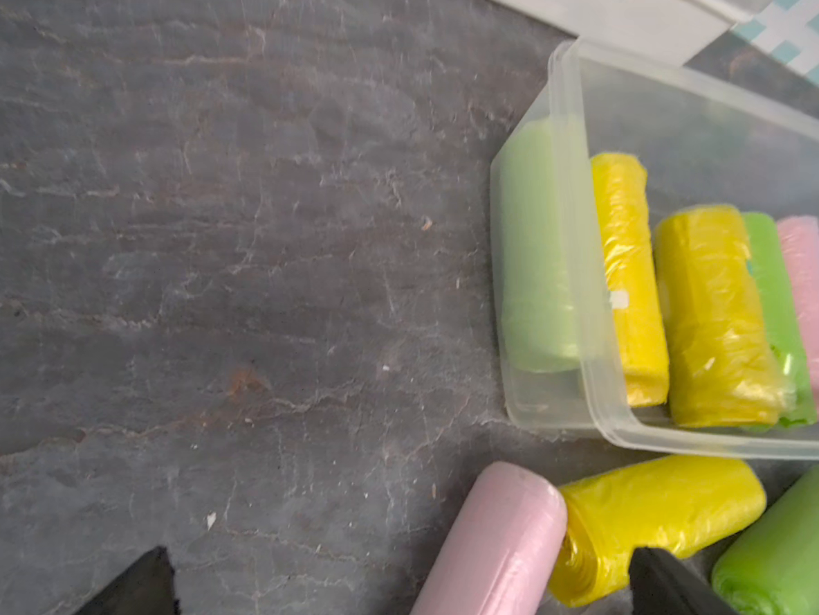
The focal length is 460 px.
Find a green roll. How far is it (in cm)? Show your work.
Location: (761, 230)
Endpoints: (759, 213), (799, 425)
Size in pixels = sqrt((799 - 759)**2 + (425 - 213)**2) = 216 px
Physical size ~ 14.1 cm
Distance = focal length * physical size / size in pixels = 460 * 14.1 / 216 = 30.0 cm
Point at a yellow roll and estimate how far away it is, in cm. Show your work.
Location: (619, 172)
Endpoints: (617, 154), (646, 405)
Size in pixels = sqrt((646 - 617)**2 + (405 - 154)**2) = 253 px
Physical size ~ 14.3 cm
Distance = focal length * physical size / size in pixels = 460 * 14.3 / 253 = 26.0 cm
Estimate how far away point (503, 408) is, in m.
0.276
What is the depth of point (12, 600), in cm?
17.7
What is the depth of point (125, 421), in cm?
20.5
